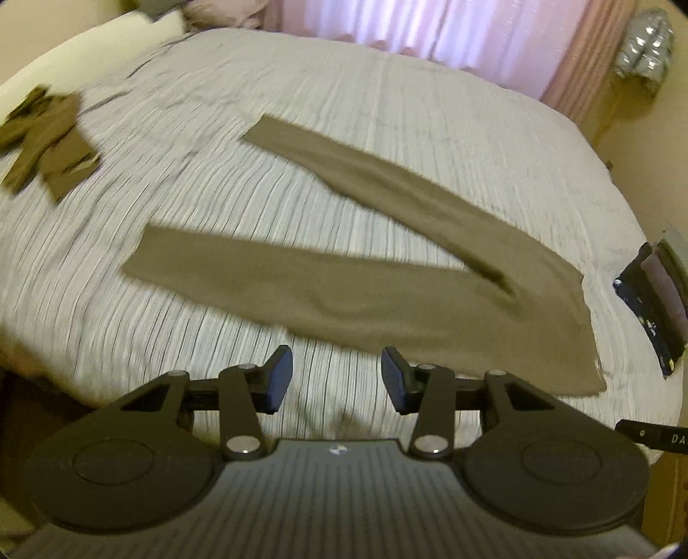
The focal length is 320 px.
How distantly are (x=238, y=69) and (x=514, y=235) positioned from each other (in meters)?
0.917

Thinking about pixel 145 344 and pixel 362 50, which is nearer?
pixel 145 344

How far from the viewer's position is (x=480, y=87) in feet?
3.479

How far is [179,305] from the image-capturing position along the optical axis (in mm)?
395

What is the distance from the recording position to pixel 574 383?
0.411 meters

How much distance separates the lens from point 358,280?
1.522 feet

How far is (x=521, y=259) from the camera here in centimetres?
55.9

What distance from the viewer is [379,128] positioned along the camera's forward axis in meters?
0.727

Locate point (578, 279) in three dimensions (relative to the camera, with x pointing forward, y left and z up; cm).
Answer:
(57.1, -52.8, 0.8)

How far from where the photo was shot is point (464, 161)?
2.372ft

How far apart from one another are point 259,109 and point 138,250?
0.475m

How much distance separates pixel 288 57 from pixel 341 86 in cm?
28.9

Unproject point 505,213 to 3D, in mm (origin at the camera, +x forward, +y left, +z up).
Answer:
(642, -369, 155)

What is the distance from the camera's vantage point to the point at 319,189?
1.868ft

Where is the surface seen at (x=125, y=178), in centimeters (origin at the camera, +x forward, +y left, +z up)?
(49.6, 41.7, 20.2)

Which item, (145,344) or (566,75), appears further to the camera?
(566,75)

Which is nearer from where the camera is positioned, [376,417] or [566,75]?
[376,417]

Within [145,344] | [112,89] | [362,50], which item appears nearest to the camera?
[145,344]

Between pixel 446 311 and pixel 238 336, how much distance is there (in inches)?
11.54

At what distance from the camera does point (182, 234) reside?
1.491ft

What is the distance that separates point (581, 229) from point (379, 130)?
0.606m

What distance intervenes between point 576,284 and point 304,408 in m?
0.602

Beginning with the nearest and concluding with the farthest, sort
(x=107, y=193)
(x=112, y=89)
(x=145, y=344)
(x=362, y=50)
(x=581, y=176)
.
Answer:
(x=145, y=344), (x=107, y=193), (x=112, y=89), (x=581, y=176), (x=362, y=50)
